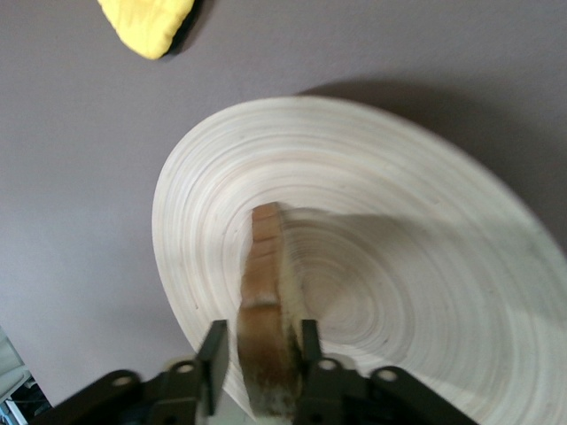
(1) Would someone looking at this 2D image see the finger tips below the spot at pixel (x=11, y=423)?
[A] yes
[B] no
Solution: B
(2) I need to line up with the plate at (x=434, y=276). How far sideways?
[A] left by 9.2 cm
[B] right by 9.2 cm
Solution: B
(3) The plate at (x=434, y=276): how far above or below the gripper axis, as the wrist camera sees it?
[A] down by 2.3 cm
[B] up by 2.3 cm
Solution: B
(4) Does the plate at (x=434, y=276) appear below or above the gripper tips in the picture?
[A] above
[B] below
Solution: A
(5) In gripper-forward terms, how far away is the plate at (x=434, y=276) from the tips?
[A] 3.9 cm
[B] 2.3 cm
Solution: B
